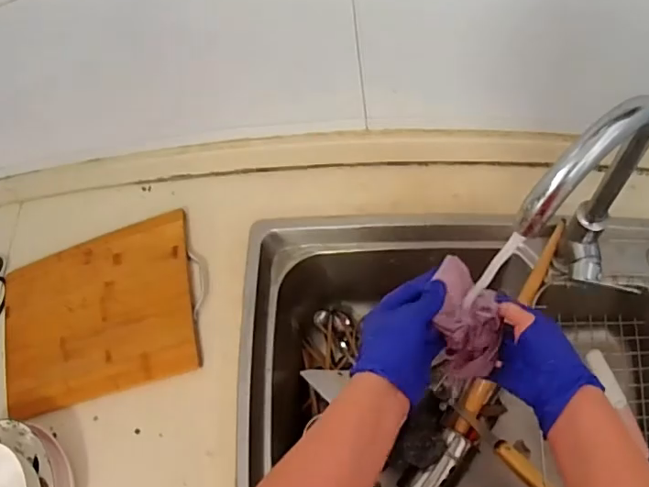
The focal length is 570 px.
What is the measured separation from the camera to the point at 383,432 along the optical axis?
1.349 ft

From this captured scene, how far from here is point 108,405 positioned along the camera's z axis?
0.700 m

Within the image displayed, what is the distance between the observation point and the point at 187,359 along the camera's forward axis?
2.304ft

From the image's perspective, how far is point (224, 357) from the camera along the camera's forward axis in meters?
0.700

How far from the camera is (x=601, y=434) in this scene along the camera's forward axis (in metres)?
0.368

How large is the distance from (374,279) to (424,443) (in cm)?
24.6

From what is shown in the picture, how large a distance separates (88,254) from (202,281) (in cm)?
18.9

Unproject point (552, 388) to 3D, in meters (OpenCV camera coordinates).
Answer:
(0.185, 0.117, 0.424)

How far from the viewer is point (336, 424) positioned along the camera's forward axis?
1.293 feet

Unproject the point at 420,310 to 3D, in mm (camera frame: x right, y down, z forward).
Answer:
(82, 57, 478)

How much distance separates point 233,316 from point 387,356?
1.073 ft

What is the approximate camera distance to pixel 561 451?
15.66 inches

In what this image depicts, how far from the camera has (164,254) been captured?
771 mm

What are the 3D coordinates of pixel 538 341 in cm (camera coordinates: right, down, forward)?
(18.4, 8.3, 45.6)

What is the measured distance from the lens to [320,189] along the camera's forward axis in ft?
2.548
